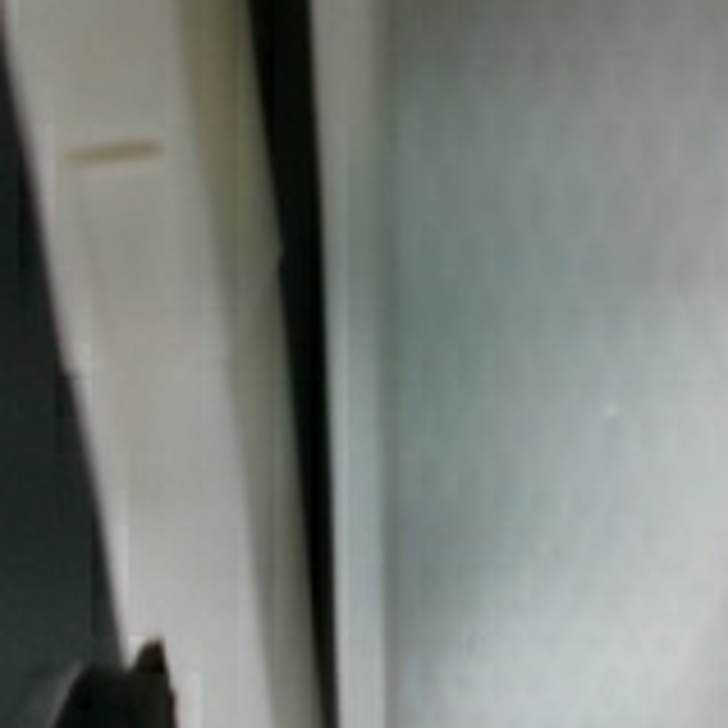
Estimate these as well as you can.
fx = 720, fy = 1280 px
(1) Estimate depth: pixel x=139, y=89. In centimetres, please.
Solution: roughly 8.9 centimeters
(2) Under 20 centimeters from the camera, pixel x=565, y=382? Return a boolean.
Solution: true
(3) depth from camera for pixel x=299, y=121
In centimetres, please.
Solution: roughly 11.5 centimeters
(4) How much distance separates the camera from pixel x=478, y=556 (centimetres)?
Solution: roughly 12.8 centimeters
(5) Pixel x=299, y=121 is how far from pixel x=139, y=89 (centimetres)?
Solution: roughly 3.1 centimeters
